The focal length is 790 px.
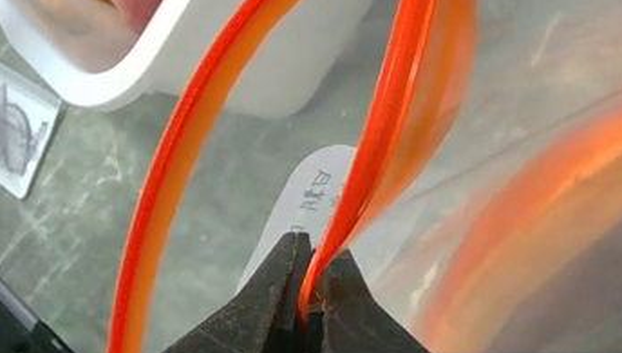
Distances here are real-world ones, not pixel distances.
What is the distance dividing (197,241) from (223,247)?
2.1 centimetres

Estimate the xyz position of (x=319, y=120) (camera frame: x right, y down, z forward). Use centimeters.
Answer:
(0.5, -3.3, 45.7)

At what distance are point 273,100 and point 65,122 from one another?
8.88 inches

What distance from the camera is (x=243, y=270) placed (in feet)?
1.54

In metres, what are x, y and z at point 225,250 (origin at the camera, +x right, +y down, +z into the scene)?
(-0.052, 0.045, 0.480)

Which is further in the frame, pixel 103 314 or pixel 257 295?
pixel 103 314

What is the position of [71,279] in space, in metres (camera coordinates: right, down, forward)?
(-0.167, 0.072, 0.556)

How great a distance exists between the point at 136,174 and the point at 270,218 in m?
0.12

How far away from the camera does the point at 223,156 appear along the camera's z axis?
49.5cm

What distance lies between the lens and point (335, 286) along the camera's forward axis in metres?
0.11

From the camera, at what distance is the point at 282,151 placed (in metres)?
0.47

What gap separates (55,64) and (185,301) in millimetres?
185

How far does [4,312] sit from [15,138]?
0.442 ft

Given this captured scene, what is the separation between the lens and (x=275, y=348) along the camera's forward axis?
0.09 meters

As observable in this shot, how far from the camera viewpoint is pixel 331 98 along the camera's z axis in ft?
1.49

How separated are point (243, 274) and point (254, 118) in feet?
0.31

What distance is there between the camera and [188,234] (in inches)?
19.65

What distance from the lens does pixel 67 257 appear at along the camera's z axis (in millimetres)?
564

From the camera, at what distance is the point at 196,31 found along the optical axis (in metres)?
0.34
